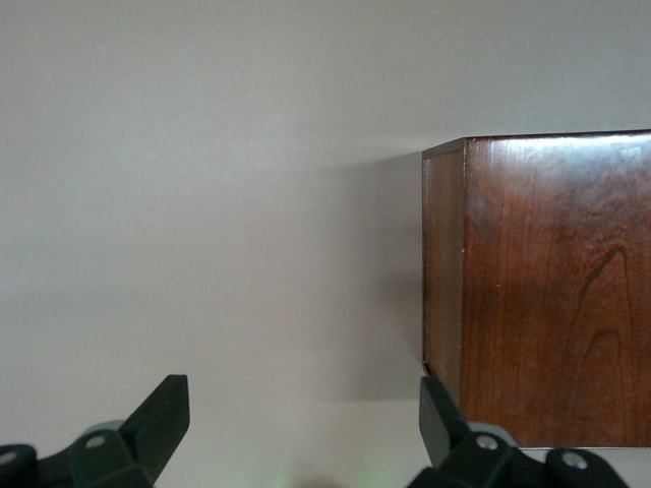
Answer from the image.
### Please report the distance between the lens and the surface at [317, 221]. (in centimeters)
about 61.6 centimeters

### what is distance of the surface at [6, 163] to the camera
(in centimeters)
about 61.8 centimeters

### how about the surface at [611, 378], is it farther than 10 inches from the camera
yep

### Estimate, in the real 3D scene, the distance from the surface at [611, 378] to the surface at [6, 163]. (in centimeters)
about 88.1 centimeters

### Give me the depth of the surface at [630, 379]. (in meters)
about 0.420 meters

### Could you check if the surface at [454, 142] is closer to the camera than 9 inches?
nope

